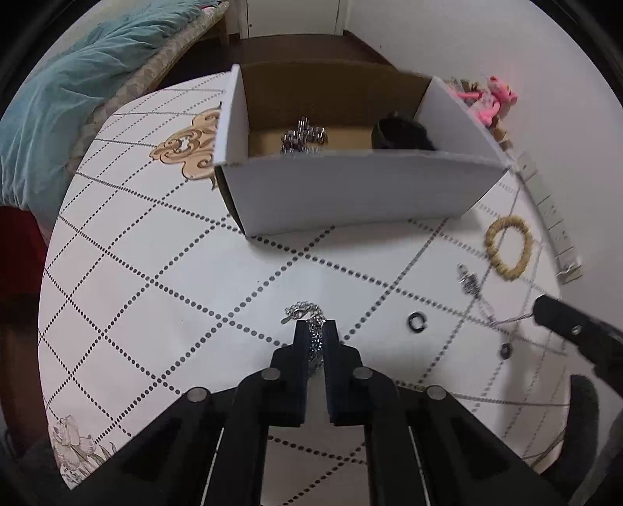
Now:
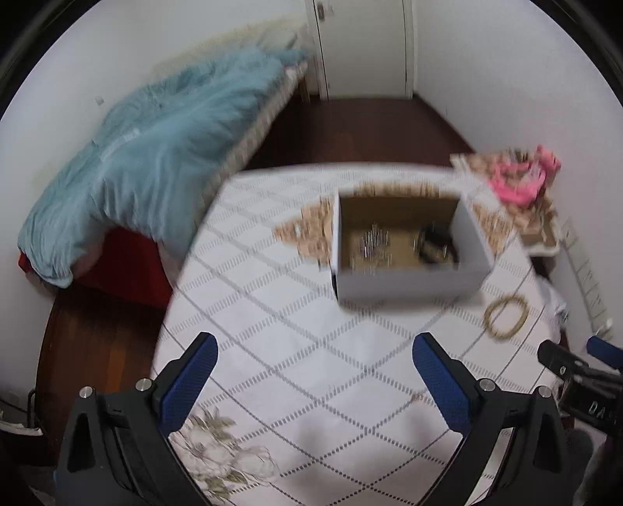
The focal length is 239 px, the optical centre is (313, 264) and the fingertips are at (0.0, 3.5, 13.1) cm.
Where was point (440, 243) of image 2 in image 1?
[409, 139]
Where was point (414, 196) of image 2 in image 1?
[362, 66]
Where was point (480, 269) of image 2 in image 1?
[486, 163]
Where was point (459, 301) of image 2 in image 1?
[448, 225]
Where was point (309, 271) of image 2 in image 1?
[200, 200]
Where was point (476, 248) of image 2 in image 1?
[472, 137]
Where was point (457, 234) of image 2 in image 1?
[434, 127]
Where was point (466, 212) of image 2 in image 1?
[445, 94]
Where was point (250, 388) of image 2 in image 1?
[135, 410]
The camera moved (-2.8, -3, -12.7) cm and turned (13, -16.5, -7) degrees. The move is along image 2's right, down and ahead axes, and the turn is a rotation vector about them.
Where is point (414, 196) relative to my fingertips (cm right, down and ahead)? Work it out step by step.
In image 1: (362, 66)
Lens distortion: too large to triangulate
Estimated depth: about 28.3 cm
Right of the camera: about 13.1 cm
Down from the camera: about -8.9 cm
From the fingertips = (right, down, depth) - fingertips = (13.1, -8.9, 28.3) - (0.0, 3.5, 13.1) = (13.1, -12.4, 15.2) cm
Between the fingers? no
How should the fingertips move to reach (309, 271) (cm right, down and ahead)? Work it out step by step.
In image 1: (200, 200)
Lens distortion: too large to triangulate
Estimated depth: about 31.8 cm
Right of the camera = (x - centre x) * depth / focal length = (309 - 313) * 31.8 / 239 = -0.5 cm
Down from the camera = (y - centre y) * depth / focal length = (271 - 264) * 31.8 / 239 = 0.9 cm
From the fingertips = (right, down, depth) - fingertips = (-0.5, 0.9, 31.8) - (0.0, 3.5, 13.1) = (-0.5, -2.6, 18.7) cm
Between the fingers? no
